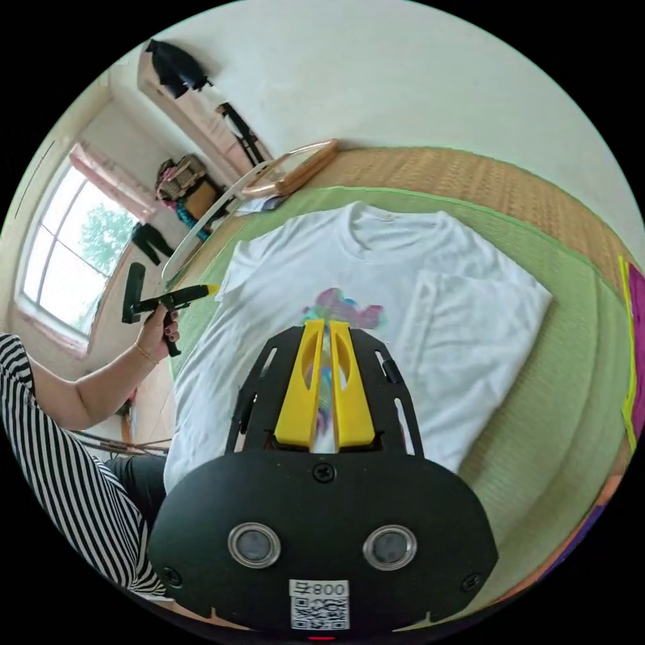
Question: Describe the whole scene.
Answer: A black gripper with yellow fingers is held over a white T-shirt with a colourful print, which lies on a green mat. On the left, a person in a black and white striped top holds another black device with a yellow tip. Behind them is a bright window with pinkish curtains, and there are pale walls around the room.

Question: what depth is the shirt at x=363, y=295 at
Answer in metres. Roughly is fine.
Answer: 0.28 metres

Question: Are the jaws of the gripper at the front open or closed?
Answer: Nearly closed, with a narrow gap

Question: Depth of pixel x=456, y=317 from the viewer? Answer in metres. Roughly is fine.
Answer: 0.21 metres

Question: Give me the direct distance from pixel x=254, y=418 to pixel x=414, y=169. Answer in metres. Roughly is fine.
Answer: 0.58 metres

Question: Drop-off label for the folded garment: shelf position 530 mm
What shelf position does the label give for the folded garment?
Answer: The label gives a shelf position of 530 mm.

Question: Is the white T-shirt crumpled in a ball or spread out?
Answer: The white T-shirt is spread out, with one side folded over.

Question: How much is the distance from pixel x=303, y=175 to the shirt at x=363, y=295? Answer in metres. Roughly is fine.
Answer: 0.54 metres

